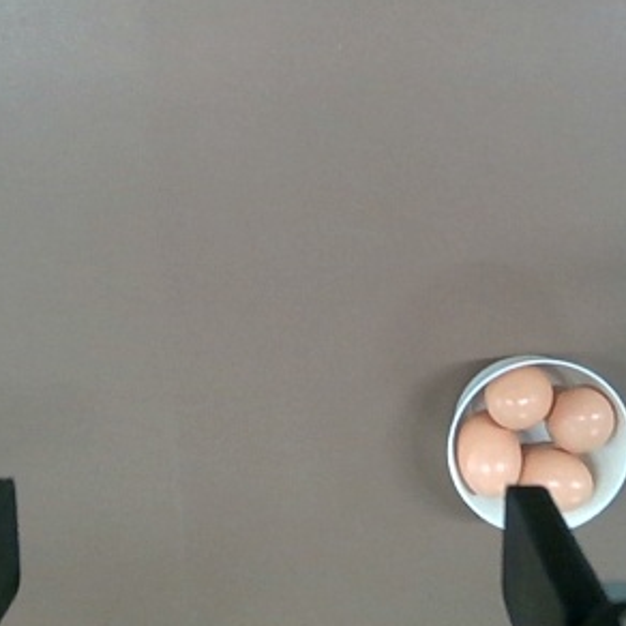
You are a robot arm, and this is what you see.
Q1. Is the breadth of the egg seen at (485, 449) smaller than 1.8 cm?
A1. no

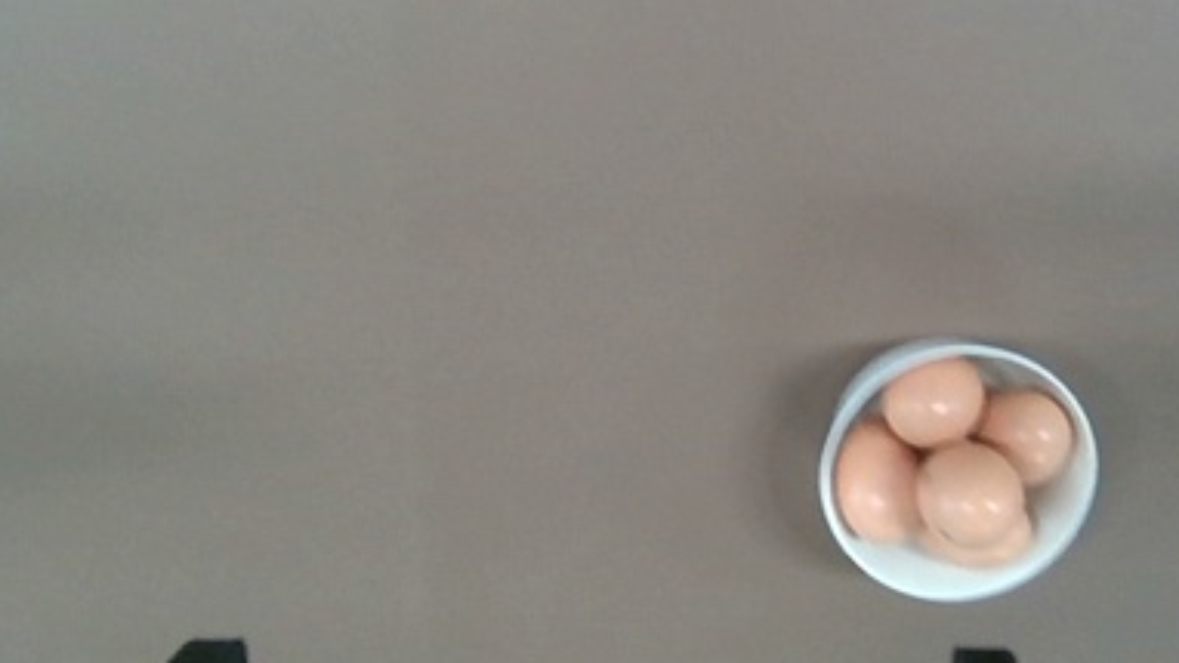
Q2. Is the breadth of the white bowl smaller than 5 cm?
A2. no

